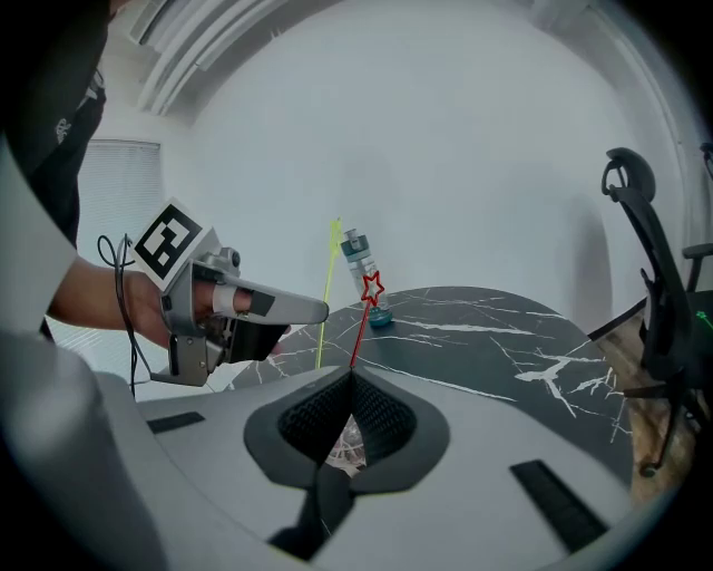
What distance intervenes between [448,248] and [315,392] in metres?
0.726

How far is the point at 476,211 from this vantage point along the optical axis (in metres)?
0.566

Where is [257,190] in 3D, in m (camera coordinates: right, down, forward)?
(-0.522, -0.496, 0.757)

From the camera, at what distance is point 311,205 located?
0.726m

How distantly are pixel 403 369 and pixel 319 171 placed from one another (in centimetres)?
81.9

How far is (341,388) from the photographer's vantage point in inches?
3.60

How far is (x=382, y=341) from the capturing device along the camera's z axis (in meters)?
0.371

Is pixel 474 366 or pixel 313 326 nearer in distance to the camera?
pixel 474 366

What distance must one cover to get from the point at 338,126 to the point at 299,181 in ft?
1.032

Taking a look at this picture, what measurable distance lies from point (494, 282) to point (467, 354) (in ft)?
1.906

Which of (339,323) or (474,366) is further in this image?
(339,323)

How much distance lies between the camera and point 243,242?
2.774 feet

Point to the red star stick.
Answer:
[362,323]

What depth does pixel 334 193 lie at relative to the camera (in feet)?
2.276

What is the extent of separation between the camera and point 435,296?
0.490 m

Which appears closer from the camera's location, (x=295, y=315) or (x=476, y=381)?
(x=295, y=315)

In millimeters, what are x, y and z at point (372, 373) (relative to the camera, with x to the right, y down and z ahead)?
(10, 56, 97)

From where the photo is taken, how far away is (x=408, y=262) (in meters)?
0.703
